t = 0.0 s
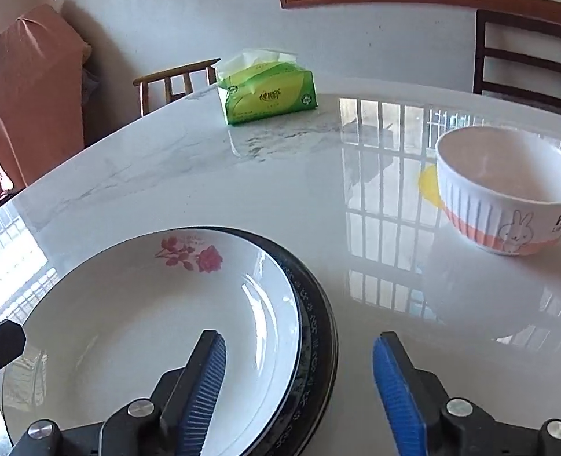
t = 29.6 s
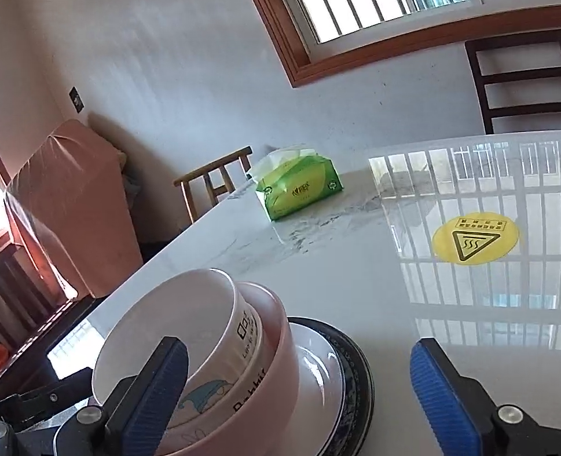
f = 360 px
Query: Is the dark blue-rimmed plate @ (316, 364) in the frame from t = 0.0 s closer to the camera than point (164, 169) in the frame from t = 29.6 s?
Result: yes
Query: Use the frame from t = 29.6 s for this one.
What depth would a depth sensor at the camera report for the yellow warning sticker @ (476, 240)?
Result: 0.332 m
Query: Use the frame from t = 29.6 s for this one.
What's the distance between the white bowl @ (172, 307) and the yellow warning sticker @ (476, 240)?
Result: 0.299 m
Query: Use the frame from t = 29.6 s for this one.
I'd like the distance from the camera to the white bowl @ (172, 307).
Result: 0.239 m
